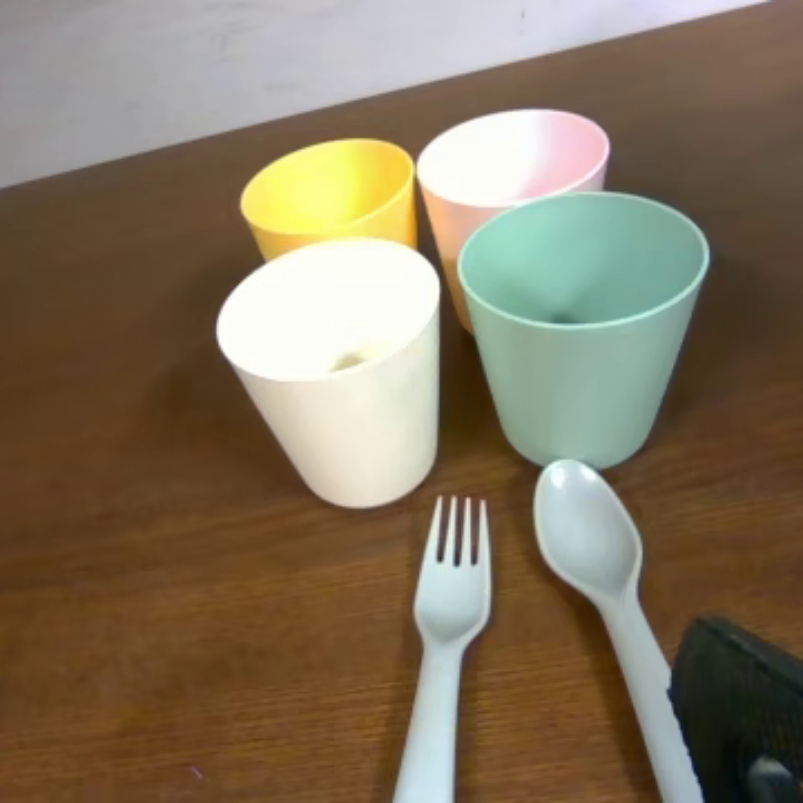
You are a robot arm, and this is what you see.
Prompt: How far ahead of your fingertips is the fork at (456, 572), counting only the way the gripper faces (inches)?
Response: 5.2 inches

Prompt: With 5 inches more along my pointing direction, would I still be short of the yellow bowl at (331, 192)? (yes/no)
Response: yes

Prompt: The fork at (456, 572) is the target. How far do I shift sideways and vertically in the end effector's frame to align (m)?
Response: 0.042 meters to the right / 0.093 meters down

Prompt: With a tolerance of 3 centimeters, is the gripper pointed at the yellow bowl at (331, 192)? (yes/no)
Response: yes

